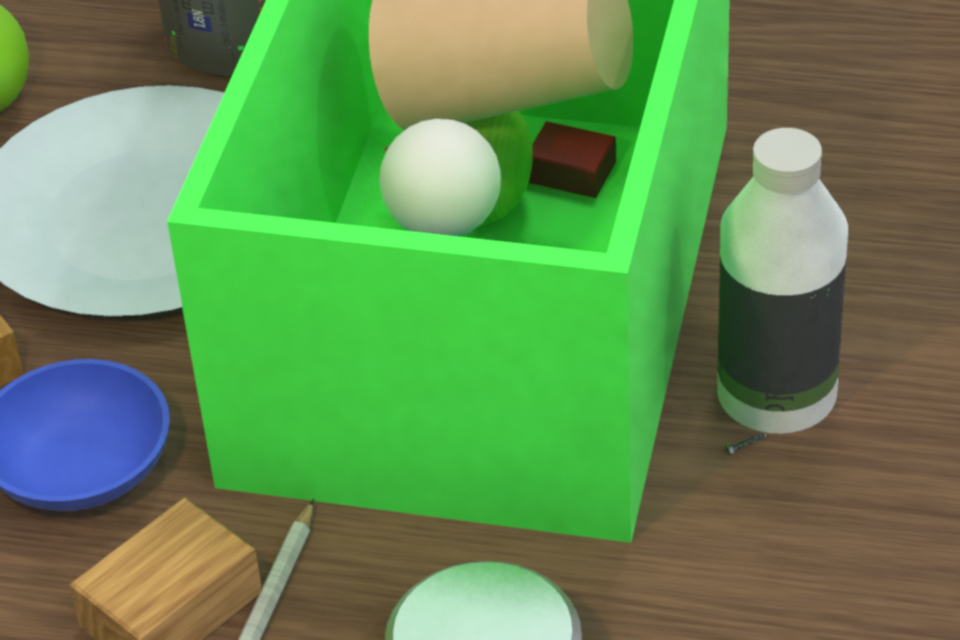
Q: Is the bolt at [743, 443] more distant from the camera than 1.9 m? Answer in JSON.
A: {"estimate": false}
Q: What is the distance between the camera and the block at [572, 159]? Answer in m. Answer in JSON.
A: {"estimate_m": 1.34}
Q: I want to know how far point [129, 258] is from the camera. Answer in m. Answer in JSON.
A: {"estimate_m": 1.33}
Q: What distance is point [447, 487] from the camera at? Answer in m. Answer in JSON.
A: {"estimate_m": 1.18}
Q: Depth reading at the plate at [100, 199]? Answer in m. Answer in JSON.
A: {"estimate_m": 1.37}
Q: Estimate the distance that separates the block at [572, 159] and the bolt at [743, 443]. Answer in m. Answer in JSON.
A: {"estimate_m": 0.20}
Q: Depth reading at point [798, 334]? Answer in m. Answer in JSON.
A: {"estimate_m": 1.18}
